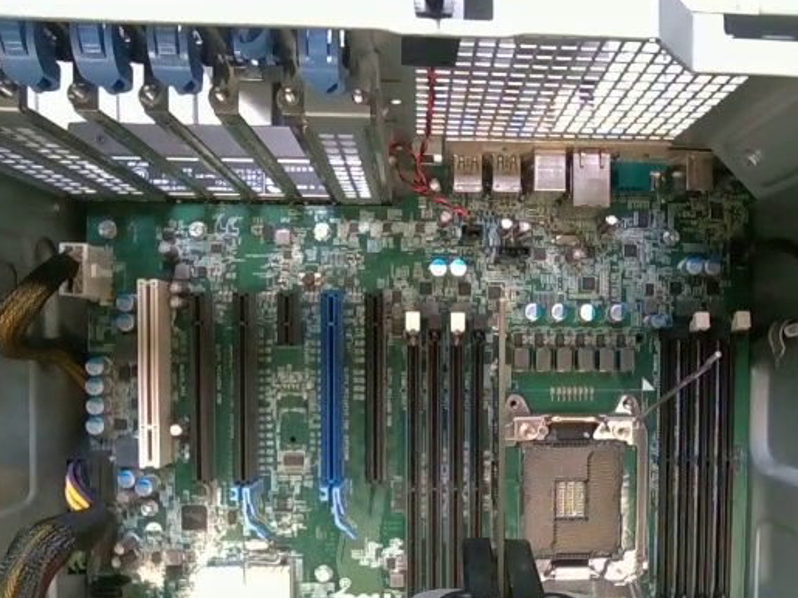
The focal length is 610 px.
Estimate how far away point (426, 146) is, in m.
0.261
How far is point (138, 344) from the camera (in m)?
0.273
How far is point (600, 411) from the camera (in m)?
0.300
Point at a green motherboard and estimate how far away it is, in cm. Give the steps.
Location: (374, 357)
Edges: (95, 449), (657, 429)
Apparent span = √((657 − 95)² + (449 − 429)²) = 562 px
Actual span ≈ 27.2 cm
Distance = focal length × actual span ÷ apparent span = 610 × 27.2 ÷ 562 = 29.5 cm
